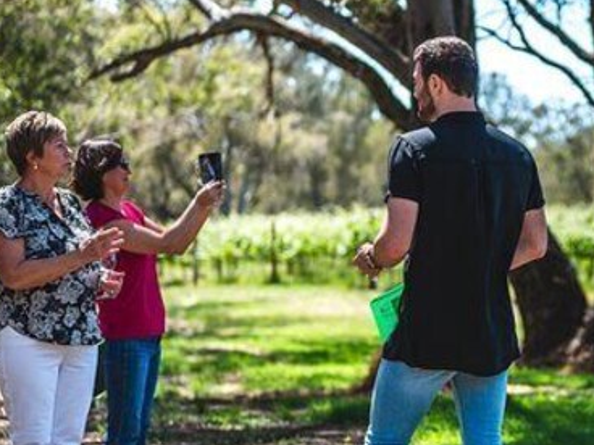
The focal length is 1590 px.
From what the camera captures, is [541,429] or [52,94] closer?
[541,429]

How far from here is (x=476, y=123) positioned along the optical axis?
567 centimetres

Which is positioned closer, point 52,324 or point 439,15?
point 52,324

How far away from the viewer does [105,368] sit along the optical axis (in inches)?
302

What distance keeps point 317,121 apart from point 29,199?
72.5 meters

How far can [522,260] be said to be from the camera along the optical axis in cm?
585

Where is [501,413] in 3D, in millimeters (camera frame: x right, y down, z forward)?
(739, 694, 5733)

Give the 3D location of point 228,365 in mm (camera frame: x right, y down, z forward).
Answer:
(-804, 1683, 18879)

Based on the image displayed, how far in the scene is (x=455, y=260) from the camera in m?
5.57

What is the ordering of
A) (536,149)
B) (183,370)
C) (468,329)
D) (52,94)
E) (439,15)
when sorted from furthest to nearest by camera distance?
1. (536,149)
2. (52,94)
3. (183,370)
4. (439,15)
5. (468,329)

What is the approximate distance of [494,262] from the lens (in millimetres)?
5641

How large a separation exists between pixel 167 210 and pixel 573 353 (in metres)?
45.1

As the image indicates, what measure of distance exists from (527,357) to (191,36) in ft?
17.8

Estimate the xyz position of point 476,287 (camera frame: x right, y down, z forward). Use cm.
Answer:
(63, 23, 558)

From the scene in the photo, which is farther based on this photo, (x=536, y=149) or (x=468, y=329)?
(x=536, y=149)

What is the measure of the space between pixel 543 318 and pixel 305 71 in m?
58.2

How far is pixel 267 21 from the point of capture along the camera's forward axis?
16201 millimetres

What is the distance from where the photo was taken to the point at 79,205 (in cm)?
707

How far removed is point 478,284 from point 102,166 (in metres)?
2.35

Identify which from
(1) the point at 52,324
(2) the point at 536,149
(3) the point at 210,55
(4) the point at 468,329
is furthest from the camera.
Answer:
(2) the point at 536,149

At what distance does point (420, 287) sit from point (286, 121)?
6227 cm

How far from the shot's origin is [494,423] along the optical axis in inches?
225

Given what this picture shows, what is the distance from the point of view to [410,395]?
564 centimetres
